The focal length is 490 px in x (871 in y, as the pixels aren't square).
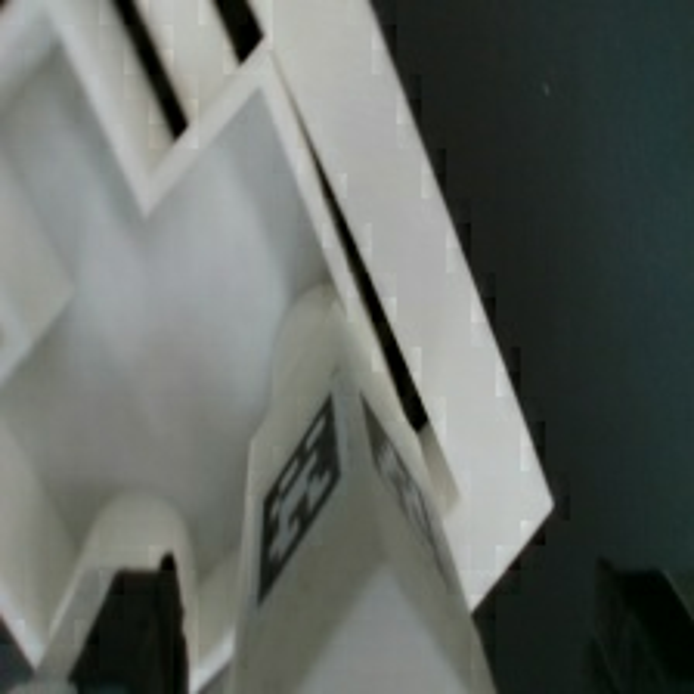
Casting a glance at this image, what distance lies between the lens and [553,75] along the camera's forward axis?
0.475ft

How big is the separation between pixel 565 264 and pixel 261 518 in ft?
0.359

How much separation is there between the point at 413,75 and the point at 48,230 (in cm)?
10.3

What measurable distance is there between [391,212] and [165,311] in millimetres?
68

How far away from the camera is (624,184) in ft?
0.504

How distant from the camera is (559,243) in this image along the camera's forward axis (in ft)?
0.509

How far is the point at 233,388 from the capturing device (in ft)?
0.480

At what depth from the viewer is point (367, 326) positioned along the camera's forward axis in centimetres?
12.1

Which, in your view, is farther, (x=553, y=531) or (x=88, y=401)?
(x=553, y=531)

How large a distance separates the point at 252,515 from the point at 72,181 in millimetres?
74

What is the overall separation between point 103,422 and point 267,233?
5.7cm

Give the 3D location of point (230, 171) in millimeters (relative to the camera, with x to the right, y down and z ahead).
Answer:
(-33, -26, 135)

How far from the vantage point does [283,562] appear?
0.272 ft

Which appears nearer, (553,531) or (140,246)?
(140,246)

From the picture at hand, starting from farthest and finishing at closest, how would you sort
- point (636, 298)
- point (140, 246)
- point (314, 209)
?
point (636, 298) > point (140, 246) > point (314, 209)

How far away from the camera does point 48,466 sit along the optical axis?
5.66 inches

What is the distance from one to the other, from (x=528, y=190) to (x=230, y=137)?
8.9 centimetres

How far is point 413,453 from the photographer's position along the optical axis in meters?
0.117

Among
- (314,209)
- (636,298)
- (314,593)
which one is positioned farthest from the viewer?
(636,298)

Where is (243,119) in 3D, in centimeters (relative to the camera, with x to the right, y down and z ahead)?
(-2.9, -3.4, 13.3)

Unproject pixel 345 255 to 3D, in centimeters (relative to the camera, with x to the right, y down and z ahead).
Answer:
(-0.2, -1.2, 11.8)

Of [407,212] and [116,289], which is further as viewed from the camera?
[116,289]

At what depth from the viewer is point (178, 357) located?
143mm
